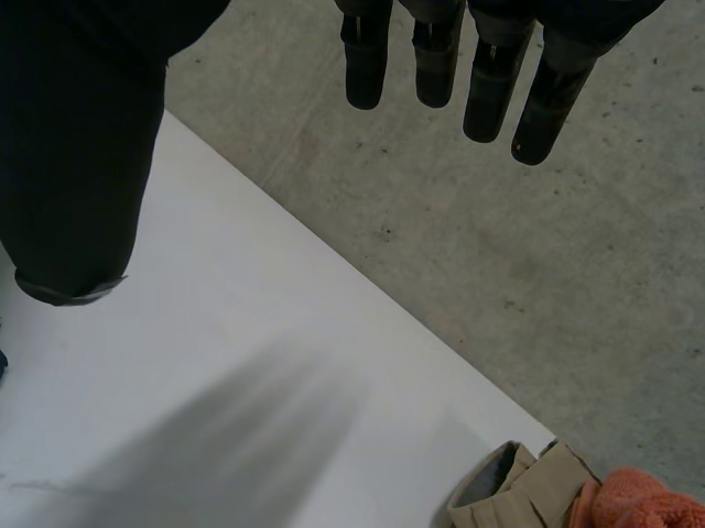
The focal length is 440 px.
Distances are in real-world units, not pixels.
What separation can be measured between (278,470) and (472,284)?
16.76 inches

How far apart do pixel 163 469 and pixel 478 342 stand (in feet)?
1.629

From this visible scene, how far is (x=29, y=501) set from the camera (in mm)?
185

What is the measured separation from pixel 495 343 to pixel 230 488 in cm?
47.3

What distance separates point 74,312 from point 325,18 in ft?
1.777

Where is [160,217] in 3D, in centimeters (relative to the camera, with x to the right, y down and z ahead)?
(-18.9, -4.3, 43.5)

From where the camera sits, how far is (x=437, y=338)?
0.649 metres

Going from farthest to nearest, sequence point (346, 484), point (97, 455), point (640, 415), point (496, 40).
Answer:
point (640, 415), point (346, 484), point (97, 455), point (496, 40)

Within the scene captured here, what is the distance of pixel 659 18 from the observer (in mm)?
504

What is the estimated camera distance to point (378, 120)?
0.628m

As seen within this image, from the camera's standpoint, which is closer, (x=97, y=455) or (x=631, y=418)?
(x=97, y=455)

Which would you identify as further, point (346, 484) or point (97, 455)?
point (346, 484)

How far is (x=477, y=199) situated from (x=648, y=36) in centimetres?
26.9

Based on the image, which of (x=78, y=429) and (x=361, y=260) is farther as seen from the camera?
(x=361, y=260)

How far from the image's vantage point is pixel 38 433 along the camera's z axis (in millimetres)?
208

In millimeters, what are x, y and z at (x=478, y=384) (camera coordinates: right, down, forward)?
(180, 172, 601)

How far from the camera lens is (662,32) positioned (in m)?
0.504

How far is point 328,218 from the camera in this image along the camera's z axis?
2.225 feet

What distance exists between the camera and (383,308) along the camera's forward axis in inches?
24.03

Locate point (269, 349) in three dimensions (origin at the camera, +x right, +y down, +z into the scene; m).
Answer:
(-0.068, 0.076, 0.371)

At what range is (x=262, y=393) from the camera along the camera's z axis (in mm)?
323

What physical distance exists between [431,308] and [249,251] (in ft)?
0.962

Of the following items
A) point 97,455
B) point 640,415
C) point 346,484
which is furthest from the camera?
point 640,415
